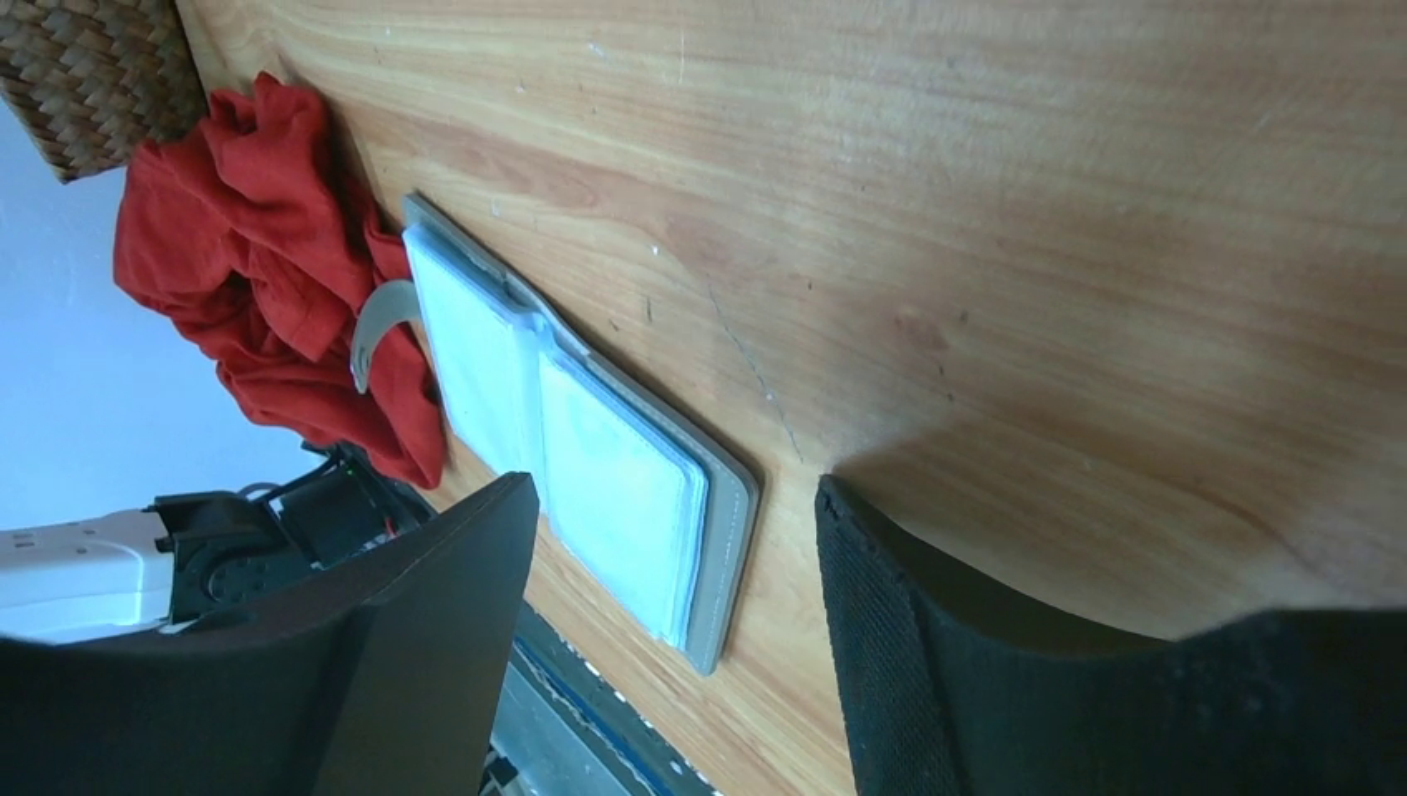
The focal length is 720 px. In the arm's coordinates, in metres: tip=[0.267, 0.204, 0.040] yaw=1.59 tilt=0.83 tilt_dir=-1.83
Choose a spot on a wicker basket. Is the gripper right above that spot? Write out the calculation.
Wicker basket: at (100, 82)
Spot straight below the gripper: (746, 435)
Gap right in the picture: about -0.382 m
Gap up in the picture: about 0.016 m
Picture right, in the arm's axes = (cos(yaw), sin(yaw)) = (cos(1.59), sin(1.59)) = (-0.019, 1.000)
Picture up, in the arm's axes = (-sin(yaw), cos(yaw)) = (-1.000, -0.019)
Move = gap right * picture right + gap up * picture up = -0.382 * (-0.019, 1.000) + 0.016 * (-1.000, -0.019) = (-0.009, -0.382) m
Target = tip + move = (0.267, 0.204) + (-0.009, -0.382) = (0.258, -0.178) m
Length of the move = sqrt((-0.009)^2 + (-0.382)^2) = 0.382 m
Lined up (within 0.02 m)? 0.382 >= 0.02, so no
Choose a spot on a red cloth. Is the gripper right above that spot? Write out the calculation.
Red cloth: at (256, 256)
Spot straight below the gripper: (746, 435)
Gap right in the picture: about -0.250 m
Gap up in the picture: about -0.032 m, ignoring height (the point only appears above the landing spot because of the viewpoint)
Picture right, in the arm's axes = (cos(yaw), sin(yaw)) = (cos(1.59), sin(1.59)) = (-0.019, 1.000)
Picture up, in the arm's axes = (-sin(yaw), cos(yaw)) = (-1.000, -0.019)
Move = gap right * picture right + gap up * picture up = -0.250 * (-0.019, 1.000) + (-0.032) * (-1.000, -0.019) = (0.037, -0.249) m
Target = tip + move = (0.267, 0.204) + (0.037, -0.249) = (0.304, -0.045) m
Length of the move = sqrt(0.037^2 + (-0.249)^2) = 0.252 m
Lined up (within 0.02 m)? 0.252 >= 0.02, so no
